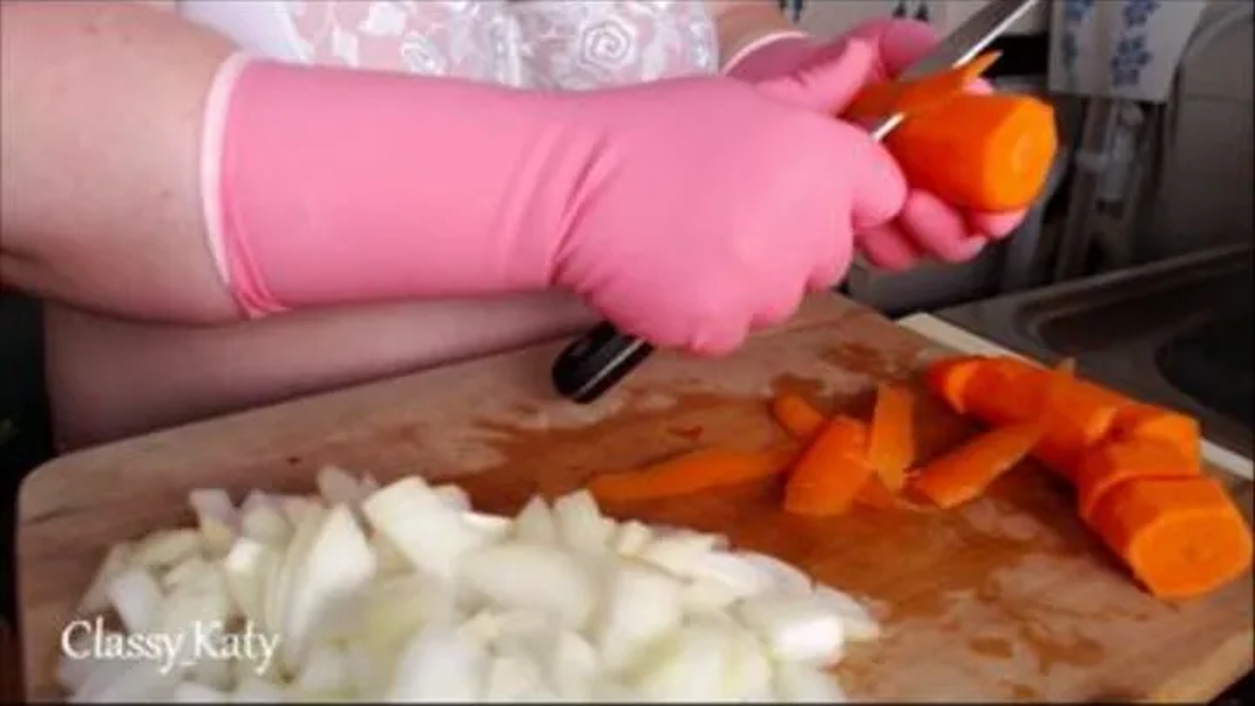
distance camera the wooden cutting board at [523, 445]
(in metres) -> 0.829 m, roughly.
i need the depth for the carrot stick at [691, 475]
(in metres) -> Looks like 0.808 m.
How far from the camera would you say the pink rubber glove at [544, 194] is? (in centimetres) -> The camera is 73.9 cm from the pink rubber glove at [544, 194].
